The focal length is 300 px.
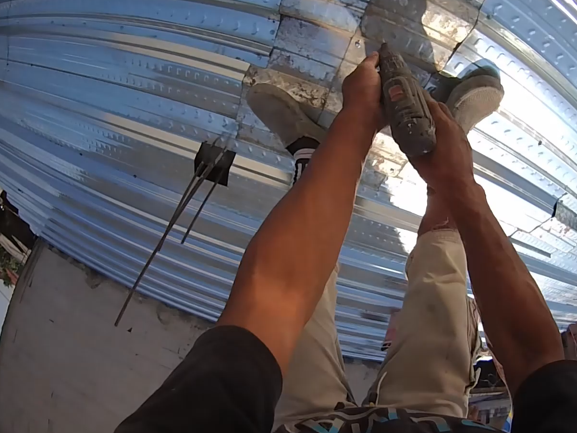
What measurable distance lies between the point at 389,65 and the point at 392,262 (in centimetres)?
92.0

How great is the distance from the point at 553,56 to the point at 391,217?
2.450ft

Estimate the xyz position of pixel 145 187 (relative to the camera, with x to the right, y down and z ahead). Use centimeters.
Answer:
(-60.5, -11.2, 113.2)

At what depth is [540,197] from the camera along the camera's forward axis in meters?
0.684

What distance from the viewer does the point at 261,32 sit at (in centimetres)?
57.6

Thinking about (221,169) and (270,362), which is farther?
(221,169)

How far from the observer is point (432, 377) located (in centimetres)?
37.5

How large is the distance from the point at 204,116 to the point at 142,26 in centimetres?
34.1

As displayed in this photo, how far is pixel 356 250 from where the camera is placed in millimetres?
1120

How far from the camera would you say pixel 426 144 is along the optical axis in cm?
29.7

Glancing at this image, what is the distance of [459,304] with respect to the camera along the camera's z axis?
0.401 meters

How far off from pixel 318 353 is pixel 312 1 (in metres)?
0.614

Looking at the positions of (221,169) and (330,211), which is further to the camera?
(221,169)

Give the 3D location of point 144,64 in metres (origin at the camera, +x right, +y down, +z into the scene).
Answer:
(-0.416, -0.398, 0.662)

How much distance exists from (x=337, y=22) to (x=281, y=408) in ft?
2.219

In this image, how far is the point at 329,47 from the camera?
1.867 feet

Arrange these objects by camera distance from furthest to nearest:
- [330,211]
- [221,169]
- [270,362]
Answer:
[221,169] → [330,211] → [270,362]

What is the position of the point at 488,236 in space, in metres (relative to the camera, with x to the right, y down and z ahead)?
(0.216, 0.025, 0.268)

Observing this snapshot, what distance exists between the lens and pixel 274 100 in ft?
2.000

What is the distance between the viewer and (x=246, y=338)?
20.5cm

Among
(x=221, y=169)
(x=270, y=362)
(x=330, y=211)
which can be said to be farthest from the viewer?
(x=221, y=169)

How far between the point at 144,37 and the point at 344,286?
1411 mm
